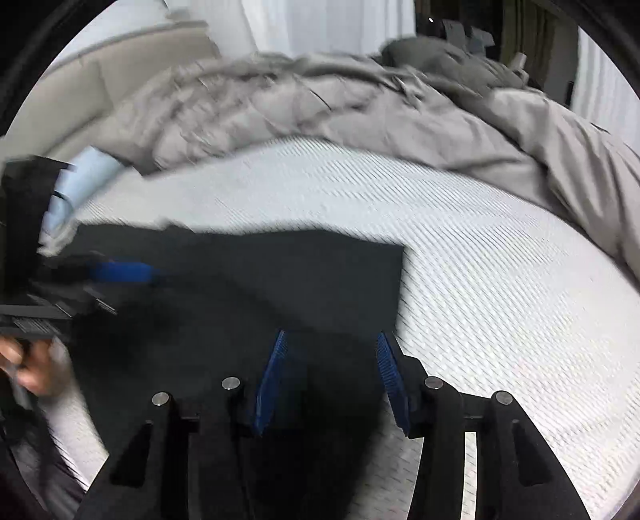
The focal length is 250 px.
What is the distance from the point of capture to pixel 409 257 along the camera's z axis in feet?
0.80

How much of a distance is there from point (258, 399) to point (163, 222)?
1.249 feet

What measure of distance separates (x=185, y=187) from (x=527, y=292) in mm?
578

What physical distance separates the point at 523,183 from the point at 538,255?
203 millimetres

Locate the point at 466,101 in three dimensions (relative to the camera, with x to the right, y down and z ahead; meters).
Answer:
(0.296, -0.374, 0.375)

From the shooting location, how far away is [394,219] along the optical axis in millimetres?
294

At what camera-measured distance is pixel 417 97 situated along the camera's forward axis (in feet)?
1.37

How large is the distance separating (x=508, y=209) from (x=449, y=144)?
168 mm

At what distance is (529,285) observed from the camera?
8.13 inches

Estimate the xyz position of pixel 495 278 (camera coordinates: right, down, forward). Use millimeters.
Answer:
(174, 4, 218)

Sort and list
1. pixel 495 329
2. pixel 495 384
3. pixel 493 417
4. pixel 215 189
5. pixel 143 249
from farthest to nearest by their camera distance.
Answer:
pixel 215 189
pixel 143 249
pixel 495 329
pixel 495 384
pixel 493 417

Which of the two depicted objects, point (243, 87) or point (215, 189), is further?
point (243, 87)

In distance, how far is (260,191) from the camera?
36.5cm

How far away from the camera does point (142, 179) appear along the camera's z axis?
509 millimetres

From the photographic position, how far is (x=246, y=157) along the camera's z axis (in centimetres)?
48.5

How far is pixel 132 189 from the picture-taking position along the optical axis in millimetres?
469

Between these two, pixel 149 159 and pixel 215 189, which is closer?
pixel 215 189

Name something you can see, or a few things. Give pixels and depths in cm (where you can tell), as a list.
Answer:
- rumpled grey duvet (320, 104): 48.7 cm
- pants (280, 272)
